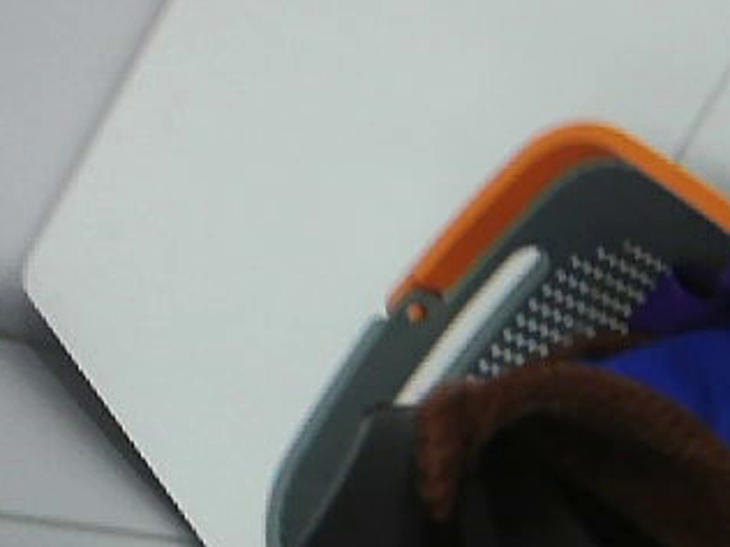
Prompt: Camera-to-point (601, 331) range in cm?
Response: around 60.7 cm

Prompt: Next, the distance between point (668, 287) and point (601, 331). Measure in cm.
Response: around 4.3 cm

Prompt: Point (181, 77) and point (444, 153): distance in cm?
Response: around 35.3 cm

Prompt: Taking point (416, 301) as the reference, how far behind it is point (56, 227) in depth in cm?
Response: around 58.0 cm

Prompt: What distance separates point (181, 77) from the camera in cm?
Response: around 106.0 cm

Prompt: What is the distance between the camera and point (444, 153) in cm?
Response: around 80.8 cm

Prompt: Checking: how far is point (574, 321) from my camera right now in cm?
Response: around 59.6 cm

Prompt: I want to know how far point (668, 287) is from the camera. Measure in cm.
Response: around 59.0 cm

